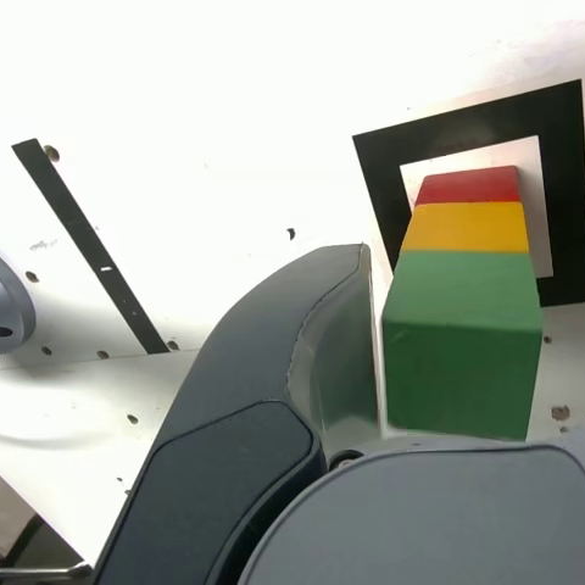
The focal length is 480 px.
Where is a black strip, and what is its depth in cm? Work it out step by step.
Pixel: (28, 151)
Endpoints: (24, 143), (157, 353)
Span in the image = √((157 - 24)² + (353 - 143)²) = 249 px
True span ≈ 14.8 cm
Distance from the camera = focal length · true span / span in the image = 480 · 14.8 / 249 = 28.5 cm
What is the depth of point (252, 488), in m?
0.063
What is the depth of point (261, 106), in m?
0.219
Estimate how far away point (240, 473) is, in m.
0.065
